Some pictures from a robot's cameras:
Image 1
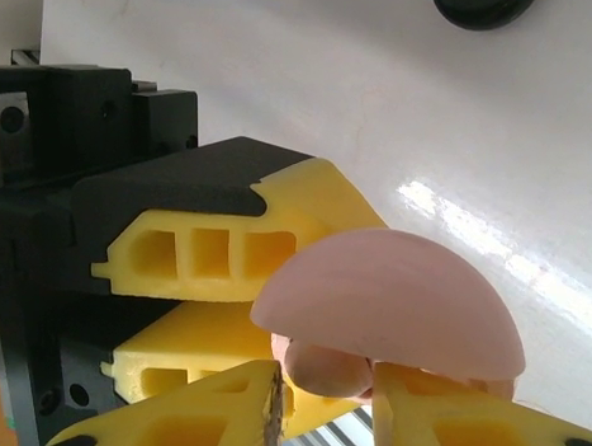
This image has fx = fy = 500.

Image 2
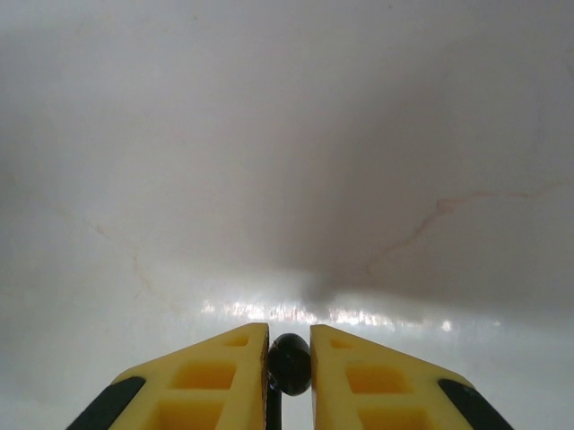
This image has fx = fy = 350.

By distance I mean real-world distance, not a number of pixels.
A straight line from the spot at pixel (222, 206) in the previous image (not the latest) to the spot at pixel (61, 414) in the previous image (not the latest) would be 7 cm long.
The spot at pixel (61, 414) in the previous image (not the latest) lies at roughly 13 cm from the camera.
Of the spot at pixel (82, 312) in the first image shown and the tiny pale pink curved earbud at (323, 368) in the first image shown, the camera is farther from the spot at pixel (82, 312) in the first image shown.
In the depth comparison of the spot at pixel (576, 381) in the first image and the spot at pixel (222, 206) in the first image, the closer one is the spot at pixel (222, 206) in the first image.
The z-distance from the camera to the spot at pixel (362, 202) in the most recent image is 10 cm.
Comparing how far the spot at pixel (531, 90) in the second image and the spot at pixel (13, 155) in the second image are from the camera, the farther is the spot at pixel (13, 155) in the second image.
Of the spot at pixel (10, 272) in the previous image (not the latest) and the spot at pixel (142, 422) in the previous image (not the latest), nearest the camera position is the spot at pixel (142, 422) in the previous image (not the latest).
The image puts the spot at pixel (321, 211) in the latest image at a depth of 11 cm.
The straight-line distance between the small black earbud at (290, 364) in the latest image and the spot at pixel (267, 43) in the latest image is 9 cm.
